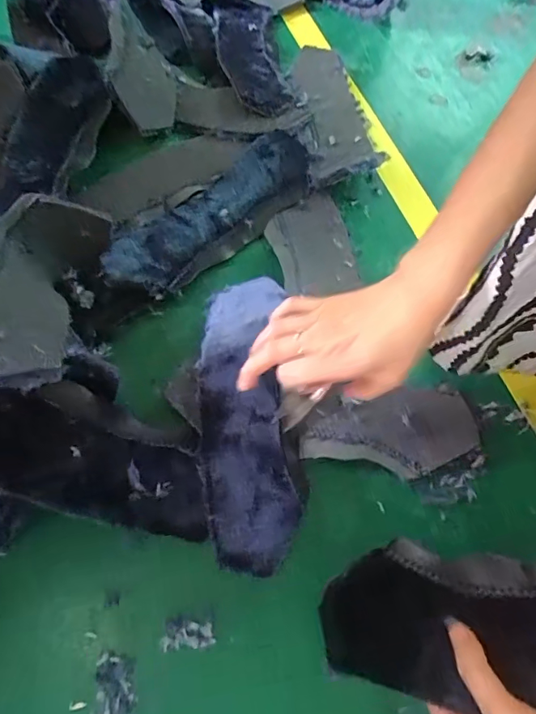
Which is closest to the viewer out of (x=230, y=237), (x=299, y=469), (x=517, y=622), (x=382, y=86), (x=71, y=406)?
(x=517, y=622)

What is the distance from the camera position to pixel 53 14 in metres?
0.633

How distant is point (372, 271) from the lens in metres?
0.568

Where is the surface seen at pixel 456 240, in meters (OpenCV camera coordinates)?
(0.133, -0.083, 0.331)

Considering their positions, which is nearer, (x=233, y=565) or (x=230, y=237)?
(x=233, y=565)

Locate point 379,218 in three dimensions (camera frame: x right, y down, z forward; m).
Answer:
(0.146, -0.182, 0.613)

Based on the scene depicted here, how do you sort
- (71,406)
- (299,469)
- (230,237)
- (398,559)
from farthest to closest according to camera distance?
(230,237), (299,469), (71,406), (398,559)

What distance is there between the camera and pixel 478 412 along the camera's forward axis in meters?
0.495

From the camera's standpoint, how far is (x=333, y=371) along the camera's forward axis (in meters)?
0.357

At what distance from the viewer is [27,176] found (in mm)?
542

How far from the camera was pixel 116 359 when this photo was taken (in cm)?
50.3

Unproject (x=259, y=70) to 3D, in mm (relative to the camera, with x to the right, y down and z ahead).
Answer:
(-12, -413, 675)

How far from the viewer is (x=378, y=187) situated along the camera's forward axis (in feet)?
2.035

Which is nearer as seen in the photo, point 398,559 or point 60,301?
point 398,559

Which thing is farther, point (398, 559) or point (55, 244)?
point (55, 244)

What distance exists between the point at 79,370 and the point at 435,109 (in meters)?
0.657

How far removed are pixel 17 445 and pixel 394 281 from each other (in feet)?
1.049

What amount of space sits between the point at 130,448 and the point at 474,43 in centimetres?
82.5

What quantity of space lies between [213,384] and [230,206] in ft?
0.784

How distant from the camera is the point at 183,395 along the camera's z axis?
0.460 meters

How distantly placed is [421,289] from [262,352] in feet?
0.429

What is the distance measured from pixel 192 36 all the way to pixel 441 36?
407mm

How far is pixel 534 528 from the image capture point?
0.446m
